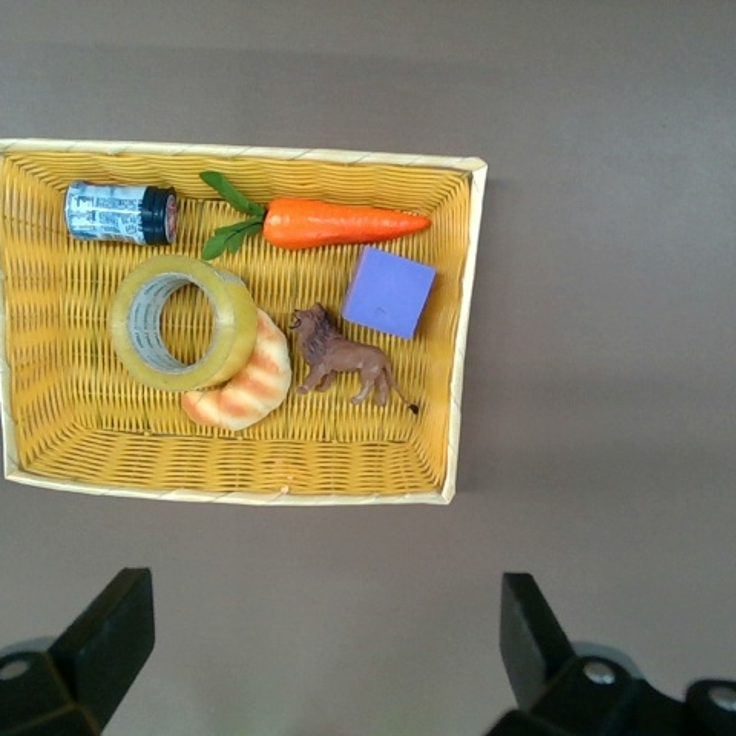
Along the tool's pointing axis, how far past the tip is the carrot near 295,223? Around 13.8 inches
Along the tool's pointing axis, how far past the tip is the purple block near 390,287? Around 13.0 inches
Along the tool's pointing axis, how far past the tip is the tape near 141,298? Around 13.5 inches
pointing at the tape near 141,298: required horizontal and vertical move 7.0 inches left, then 3.2 inches up
The carrot near 295,223: how far above or below the gripper axis, as the wrist camera sees it? 5.6 inches up
